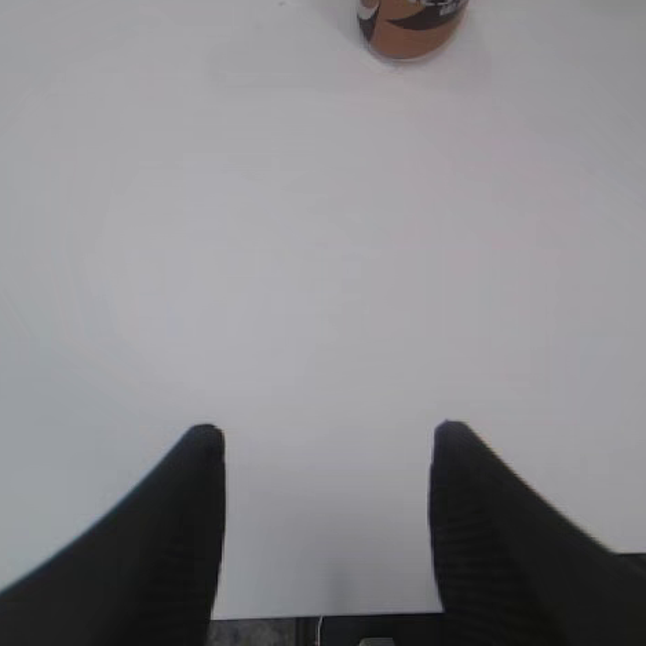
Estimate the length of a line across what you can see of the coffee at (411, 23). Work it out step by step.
Actual span: about 5.3 cm
Edges: (358, 23), (459, 23)
Apparent span = 459 - 358 = 101 px
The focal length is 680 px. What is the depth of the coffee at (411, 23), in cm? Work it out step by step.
Distance = focal length * actual span / apparent span = 680 * 5.3 / 101 = 35.7 cm
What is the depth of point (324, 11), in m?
0.383
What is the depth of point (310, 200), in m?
0.360
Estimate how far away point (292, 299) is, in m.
0.349
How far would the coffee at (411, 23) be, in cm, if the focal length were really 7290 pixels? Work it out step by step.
Distance = focal length * actual span / apparent span = 7290 * 5.3 / 101 = 382.5 cm
